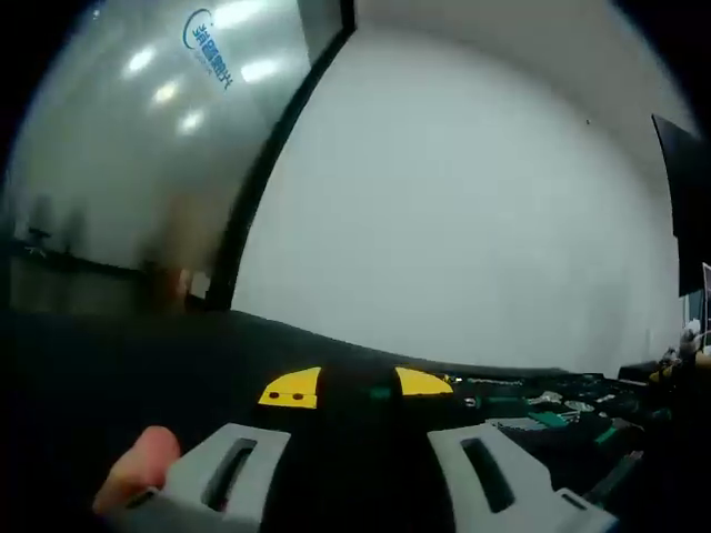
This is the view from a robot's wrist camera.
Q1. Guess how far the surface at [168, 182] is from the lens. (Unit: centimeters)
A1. About 35.7cm.

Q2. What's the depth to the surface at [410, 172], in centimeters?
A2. About 69.6cm.

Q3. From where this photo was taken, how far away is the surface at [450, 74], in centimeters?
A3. About 75.9cm.

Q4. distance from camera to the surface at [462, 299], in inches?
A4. About 25.5in.

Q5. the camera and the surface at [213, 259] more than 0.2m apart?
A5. Yep.

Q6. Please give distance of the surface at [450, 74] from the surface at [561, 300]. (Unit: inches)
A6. About 42.3in.

